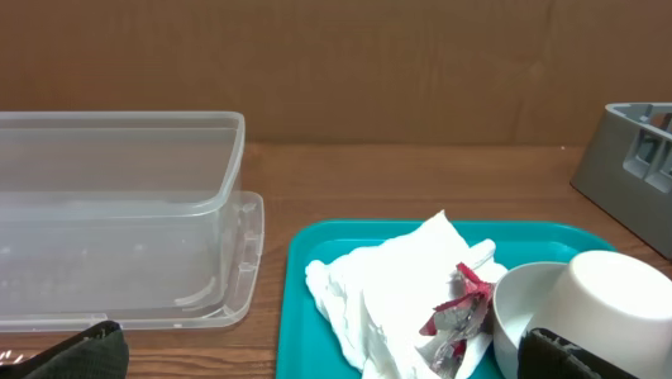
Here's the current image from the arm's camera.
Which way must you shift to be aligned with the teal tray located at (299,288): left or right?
left
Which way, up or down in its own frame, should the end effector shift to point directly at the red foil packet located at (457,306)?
down
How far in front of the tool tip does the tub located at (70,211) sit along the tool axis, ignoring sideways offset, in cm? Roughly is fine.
15 cm
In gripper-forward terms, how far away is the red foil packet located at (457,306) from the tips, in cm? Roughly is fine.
17 cm
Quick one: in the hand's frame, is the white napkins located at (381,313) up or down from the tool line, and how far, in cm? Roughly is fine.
down: 12 cm
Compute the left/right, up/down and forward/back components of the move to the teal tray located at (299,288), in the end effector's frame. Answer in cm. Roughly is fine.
left: 2 cm / down: 14 cm / forward: 19 cm
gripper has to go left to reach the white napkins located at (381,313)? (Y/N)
N
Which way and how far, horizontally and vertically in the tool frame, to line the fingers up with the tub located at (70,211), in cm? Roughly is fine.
left: 16 cm / down: 5 cm
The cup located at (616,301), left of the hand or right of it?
right
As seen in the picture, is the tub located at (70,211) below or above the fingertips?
above
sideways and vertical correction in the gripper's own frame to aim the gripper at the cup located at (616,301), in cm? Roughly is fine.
right: 16 cm / down: 7 cm
